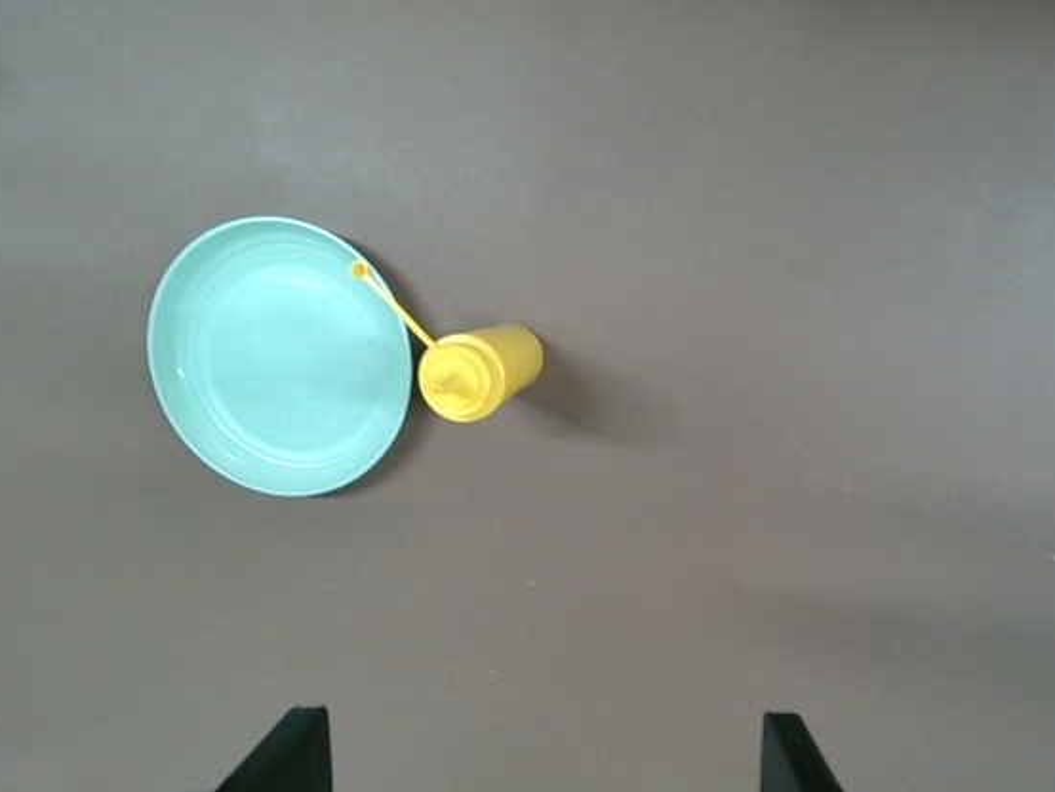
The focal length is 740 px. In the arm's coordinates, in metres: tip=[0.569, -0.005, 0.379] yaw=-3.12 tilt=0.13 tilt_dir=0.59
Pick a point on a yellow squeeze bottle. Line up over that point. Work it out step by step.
Yellow squeeze bottle: pixel (482, 372)
Where the gripper would land: (637, 445)
Gap right in the image ≈ -0.076 m
Gap up in the image ≈ 0.063 m
Image right, in the arm's axes = (cos(yaw), sin(yaw)) = (cos(-3.12), sin(-3.12)) = (-1.000, -0.022)
Image up, in the arm's axes = (-sin(yaw), cos(yaw)) = (0.022, -1.000)
Move = gap right × image right + gap up × image up = -0.076 × (-1.000, -0.022) + 0.063 × (0.022, -1.000) = (0.077, -0.061) m
Target = tip + move = (0.569, -0.005) + (0.077, -0.061) = (0.646, -0.066) m
Distance to move = √(0.077² + (-0.061)²) = 0.098 m
Lined up before the move (within 0.02 m)? 0.098 ≥ 0.02, so no
